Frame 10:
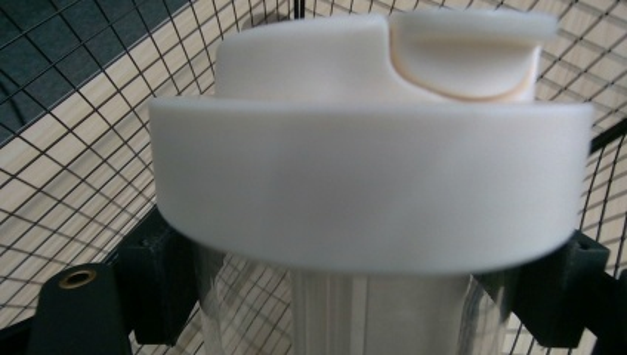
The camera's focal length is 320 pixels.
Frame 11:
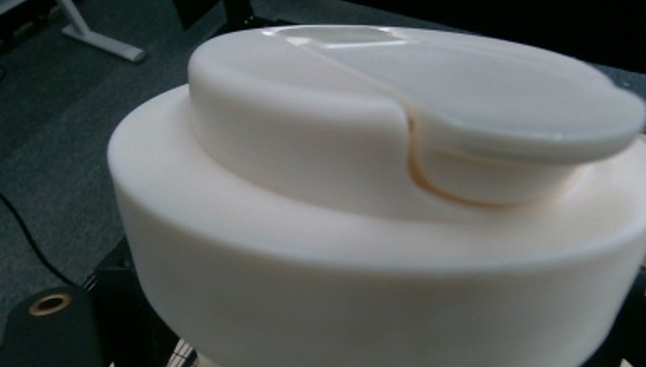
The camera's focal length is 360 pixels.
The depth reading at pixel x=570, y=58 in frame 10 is 30 centimetres.
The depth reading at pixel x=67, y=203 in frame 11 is 121 centimetres.
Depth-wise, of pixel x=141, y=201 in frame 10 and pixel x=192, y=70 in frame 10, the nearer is pixel x=141, y=201 in frame 10.
